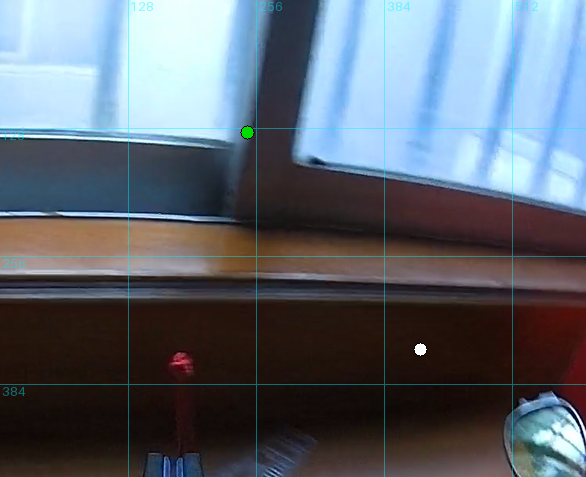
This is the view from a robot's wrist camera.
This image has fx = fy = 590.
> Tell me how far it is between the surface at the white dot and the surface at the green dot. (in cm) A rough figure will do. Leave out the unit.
20
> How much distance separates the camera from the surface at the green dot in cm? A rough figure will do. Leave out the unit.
42
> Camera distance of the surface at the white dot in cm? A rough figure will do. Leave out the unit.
42
